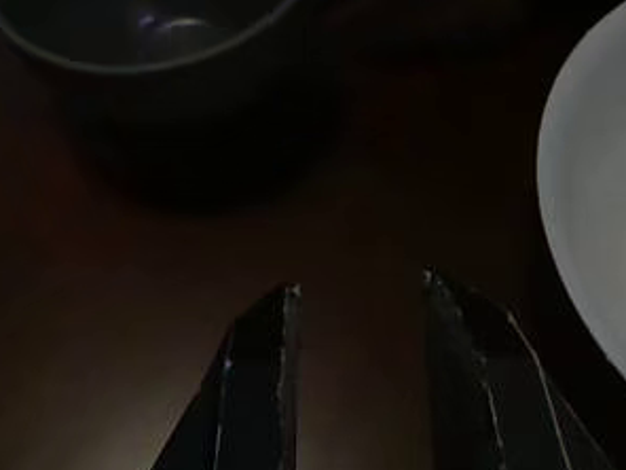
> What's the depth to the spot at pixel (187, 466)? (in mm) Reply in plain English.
Seen from the camera, the spot at pixel (187, 466) lies at a depth of 78 millimeters.
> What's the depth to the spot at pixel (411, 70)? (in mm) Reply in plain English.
Seen from the camera, the spot at pixel (411, 70) lies at a depth of 282 millimeters.
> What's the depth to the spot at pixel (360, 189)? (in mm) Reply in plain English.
Seen from the camera, the spot at pixel (360, 189) lies at a depth of 262 millimeters.
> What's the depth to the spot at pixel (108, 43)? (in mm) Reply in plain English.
Seen from the camera, the spot at pixel (108, 43) lies at a depth of 272 millimeters.
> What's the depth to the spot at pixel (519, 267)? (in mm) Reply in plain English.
Seen from the camera, the spot at pixel (519, 267) lies at a depth of 250 millimeters.
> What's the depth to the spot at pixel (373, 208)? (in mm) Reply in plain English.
Seen from the camera, the spot at pixel (373, 208) lies at a depth of 259 millimeters.
